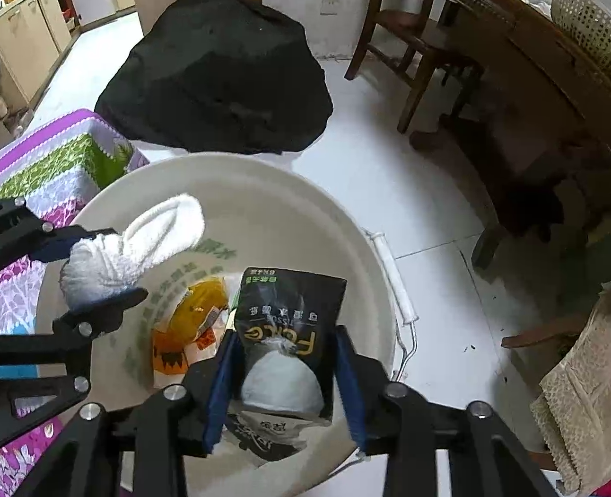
What distance is the point at (192,45) from the camera at?
73.0 cm
is the point at (114,298) nearer to camera compared to the point at (509,415)
Yes
Camera-to-point at (350,68) range?
110.5 cm
depth of the point at (173,297)
30.4 cm
